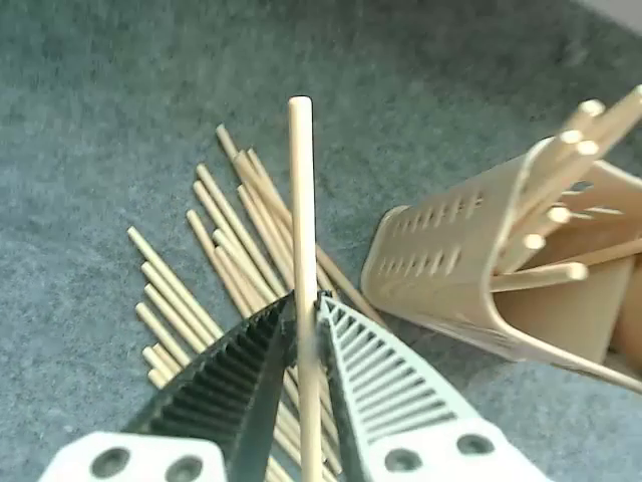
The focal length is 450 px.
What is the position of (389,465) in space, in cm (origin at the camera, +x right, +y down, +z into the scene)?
(1.1, 3.4, 7.0)

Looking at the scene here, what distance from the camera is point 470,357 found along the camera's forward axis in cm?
32.2

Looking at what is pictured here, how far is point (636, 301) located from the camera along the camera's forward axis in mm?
186

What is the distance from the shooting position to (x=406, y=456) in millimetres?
71

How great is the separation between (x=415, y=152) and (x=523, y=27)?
13.3 centimetres

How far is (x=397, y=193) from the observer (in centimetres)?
32.0

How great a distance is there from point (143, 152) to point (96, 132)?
30 mm

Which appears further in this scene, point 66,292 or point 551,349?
point 66,292

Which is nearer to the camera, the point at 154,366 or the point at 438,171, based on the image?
the point at 154,366

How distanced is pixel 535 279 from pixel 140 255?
225 mm

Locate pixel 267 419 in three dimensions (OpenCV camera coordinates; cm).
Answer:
(-1.1, 3.7, 9.4)

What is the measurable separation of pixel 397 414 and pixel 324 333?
0.115 feet

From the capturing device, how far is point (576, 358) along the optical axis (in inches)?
6.49

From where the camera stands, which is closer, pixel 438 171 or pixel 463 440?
pixel 463 440

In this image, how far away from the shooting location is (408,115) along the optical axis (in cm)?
32.5

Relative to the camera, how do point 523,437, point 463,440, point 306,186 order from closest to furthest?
point 463,440 < point 306,186 < point 523,437

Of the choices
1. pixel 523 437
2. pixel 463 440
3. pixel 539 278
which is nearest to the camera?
pixel 463 440

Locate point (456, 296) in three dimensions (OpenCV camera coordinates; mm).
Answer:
(55, 22, 182)

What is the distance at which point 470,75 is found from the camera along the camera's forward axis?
0.336 meters

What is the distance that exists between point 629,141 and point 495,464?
0.388m

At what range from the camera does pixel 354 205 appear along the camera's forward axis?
312mm

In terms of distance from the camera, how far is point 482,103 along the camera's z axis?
0.337 meters

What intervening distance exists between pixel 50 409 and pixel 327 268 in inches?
7.23
